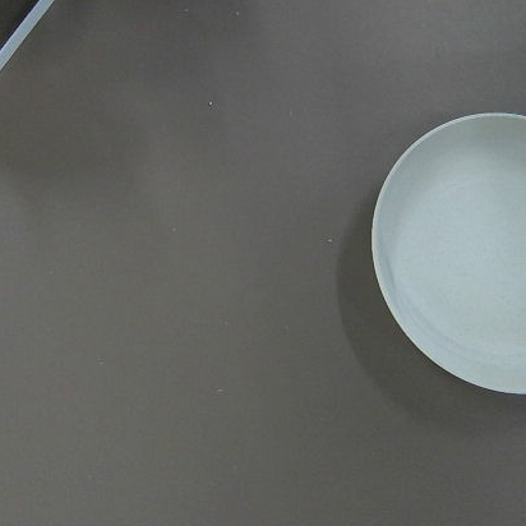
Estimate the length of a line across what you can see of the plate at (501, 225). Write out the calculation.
Physical size ≈ 19.7 cm
Edges: (499, 114), (499, 390)
Size in pixels = 390 - 114 = 276 px
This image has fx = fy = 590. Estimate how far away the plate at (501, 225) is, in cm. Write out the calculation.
Depth = focal length * physical size / size in pixels = 590 * 19.7 / 276 = 42.1 cm
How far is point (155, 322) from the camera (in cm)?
40.7
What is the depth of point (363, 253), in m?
0.43
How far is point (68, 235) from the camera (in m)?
0.41
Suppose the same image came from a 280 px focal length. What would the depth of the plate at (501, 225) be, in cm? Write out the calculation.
Depth = focal length * physical size / size in pixels = 280 * 19.7 / 276 = 20.0 cm
